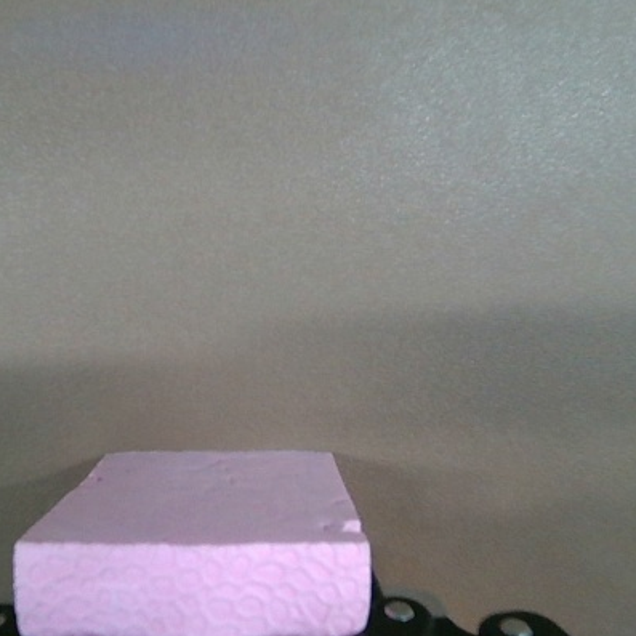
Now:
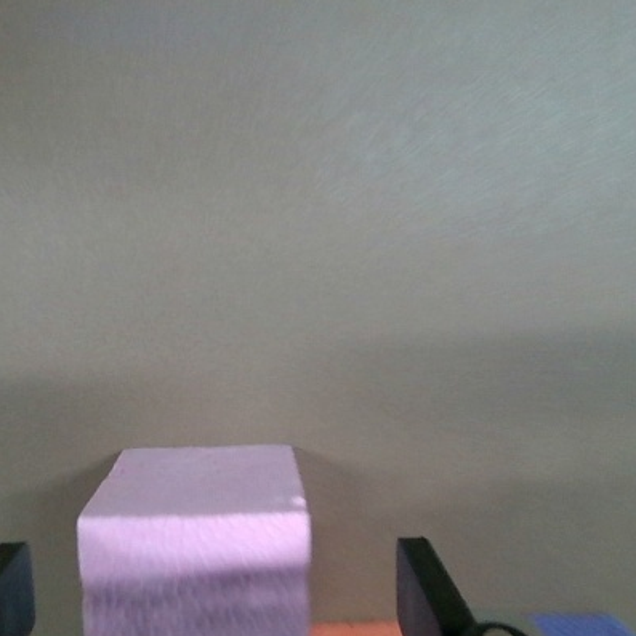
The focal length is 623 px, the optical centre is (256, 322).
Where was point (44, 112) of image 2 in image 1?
[8, 13]
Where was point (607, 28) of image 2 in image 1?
out of view
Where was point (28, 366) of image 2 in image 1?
out of view
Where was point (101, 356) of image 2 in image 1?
[83, 332]
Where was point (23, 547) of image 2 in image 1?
on the gripper
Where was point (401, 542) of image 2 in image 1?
on the gripper
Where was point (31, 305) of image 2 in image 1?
out of view
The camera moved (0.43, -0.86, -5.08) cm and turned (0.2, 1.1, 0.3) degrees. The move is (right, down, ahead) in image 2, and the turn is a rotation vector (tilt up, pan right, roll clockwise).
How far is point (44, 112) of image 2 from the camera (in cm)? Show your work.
Match in image 1: (8, 13)
Lens distortion: small
Corrected for the turn = (8, 13) rotated by (-0.2, -1.1, -0.3) degrees = (-7, 15)
Parallax in y = 15 - 112 = -97 px
Pixels from centre = 15 - 322 = -307 px
Depth = (focal length * move down - pixels from centre * move ahead) / parallax = (623 * (-0.86) - (-307) * (-5.08)) / (-97) = (-535.78 - 1559.56) / (-97) = -2095.34 / (-97) = 21.6 cm
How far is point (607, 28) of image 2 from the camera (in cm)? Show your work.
Match in image 1: out of view, so can't triangulate
Depth ≈ 21.4 cm
